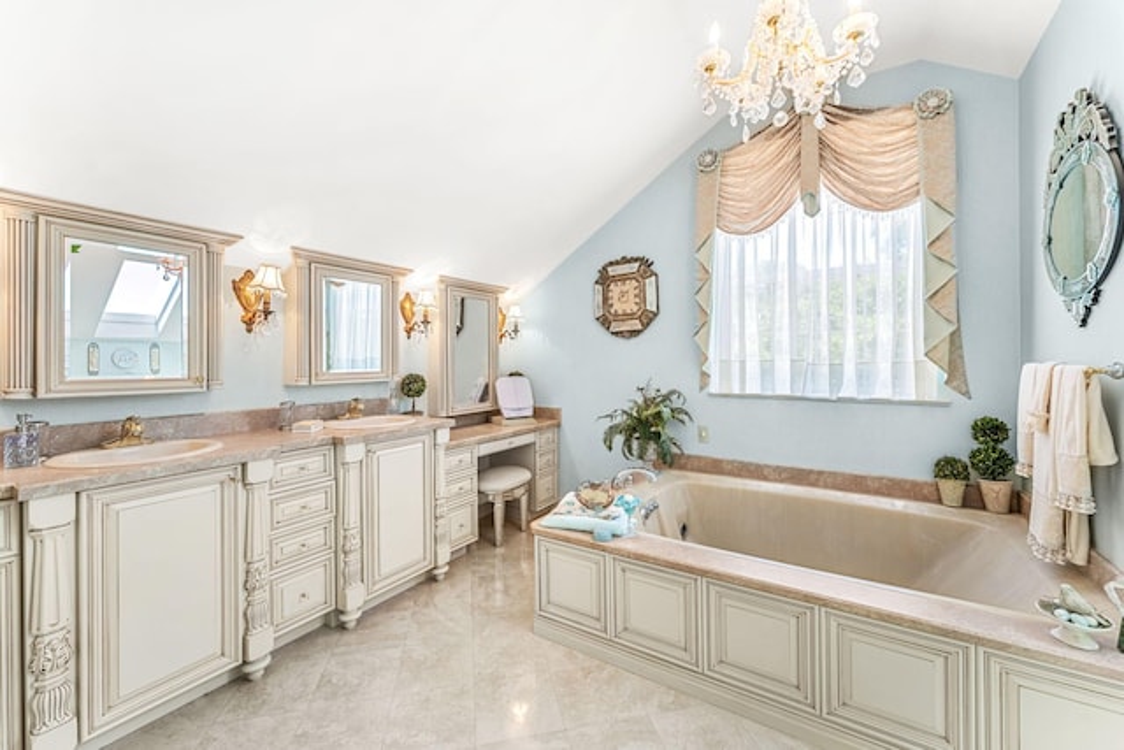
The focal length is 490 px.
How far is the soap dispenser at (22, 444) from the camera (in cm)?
170.3
